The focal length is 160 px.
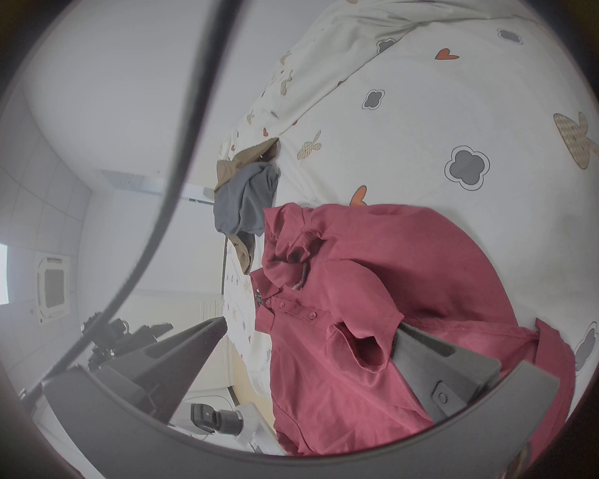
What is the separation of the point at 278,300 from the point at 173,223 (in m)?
3.218

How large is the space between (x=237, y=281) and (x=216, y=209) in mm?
365

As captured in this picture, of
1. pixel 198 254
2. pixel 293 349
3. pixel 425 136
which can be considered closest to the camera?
pixel 425 136

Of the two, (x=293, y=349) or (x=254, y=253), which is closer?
(x=293, y=349)

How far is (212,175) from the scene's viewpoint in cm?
167.4

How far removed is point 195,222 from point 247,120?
268.7 centimetres

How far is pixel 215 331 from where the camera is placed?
0.076 m

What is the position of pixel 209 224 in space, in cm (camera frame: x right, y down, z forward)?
(-175.5, -30.2, 292.2)

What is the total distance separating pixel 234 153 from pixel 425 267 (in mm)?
1109

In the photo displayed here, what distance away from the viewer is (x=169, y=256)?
2422mm

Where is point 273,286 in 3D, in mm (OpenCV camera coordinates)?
(-62, 111, 371)

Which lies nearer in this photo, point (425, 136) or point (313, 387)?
point (425, 136)

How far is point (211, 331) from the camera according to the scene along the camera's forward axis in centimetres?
7.3

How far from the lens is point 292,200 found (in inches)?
14.86

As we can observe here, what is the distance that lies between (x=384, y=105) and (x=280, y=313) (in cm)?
41.5

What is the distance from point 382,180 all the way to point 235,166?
44.3 cm

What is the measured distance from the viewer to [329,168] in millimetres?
282

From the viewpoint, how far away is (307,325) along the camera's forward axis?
0.803 feet

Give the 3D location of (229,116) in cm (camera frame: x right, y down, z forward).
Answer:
(-47.7, -84.8, 88.9)

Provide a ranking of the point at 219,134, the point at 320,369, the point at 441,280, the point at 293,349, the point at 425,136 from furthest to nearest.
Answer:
the point at 219,134, the point at 293,349, the point at 320,369, the point at 425,136, the point at 441,280

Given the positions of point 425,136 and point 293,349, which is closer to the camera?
point 425,136

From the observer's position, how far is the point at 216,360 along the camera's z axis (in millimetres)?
2170

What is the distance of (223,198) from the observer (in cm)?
50.9
